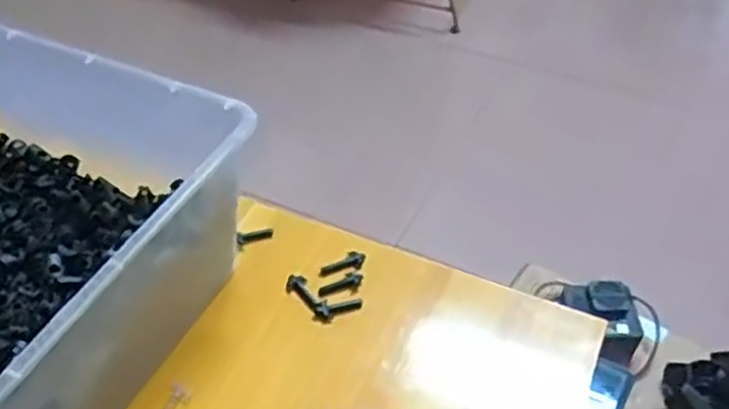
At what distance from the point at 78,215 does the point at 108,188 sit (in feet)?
0.124

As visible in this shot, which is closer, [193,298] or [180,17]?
[193,298]

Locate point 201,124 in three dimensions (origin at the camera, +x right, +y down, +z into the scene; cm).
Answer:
(-11.5, -5.6, 53.1)

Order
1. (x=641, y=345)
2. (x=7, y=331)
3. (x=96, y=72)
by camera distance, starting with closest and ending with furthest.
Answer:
1. (x=7, y=331)
2. (x=96, y=72)
3. (x=641, y=345)

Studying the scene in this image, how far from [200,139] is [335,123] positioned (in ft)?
4.855

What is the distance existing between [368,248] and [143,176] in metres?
0.188

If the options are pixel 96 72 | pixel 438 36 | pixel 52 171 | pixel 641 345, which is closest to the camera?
pixel 96 72

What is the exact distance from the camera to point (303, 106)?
76.92 inches

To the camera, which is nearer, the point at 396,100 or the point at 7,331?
the point at 7,331

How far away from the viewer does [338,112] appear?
197.6cm

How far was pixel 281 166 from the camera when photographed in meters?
2.081

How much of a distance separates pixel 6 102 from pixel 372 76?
132.4 centimetres

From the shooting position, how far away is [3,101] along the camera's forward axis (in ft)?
2.039

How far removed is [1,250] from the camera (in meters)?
0.551

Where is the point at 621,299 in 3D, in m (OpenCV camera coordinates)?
(0.281, 0.104, 0.825)

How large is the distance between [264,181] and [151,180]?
1.516 m

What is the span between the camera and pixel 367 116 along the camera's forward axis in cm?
200.5

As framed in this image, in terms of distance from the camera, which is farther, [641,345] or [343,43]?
[343,43]

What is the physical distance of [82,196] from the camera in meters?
0.595

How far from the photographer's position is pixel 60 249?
0.545 metres

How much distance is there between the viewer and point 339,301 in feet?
1.846

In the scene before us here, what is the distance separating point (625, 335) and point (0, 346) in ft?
2.002

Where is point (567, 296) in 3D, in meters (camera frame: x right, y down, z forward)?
(0.231, 0.105, 0.856)
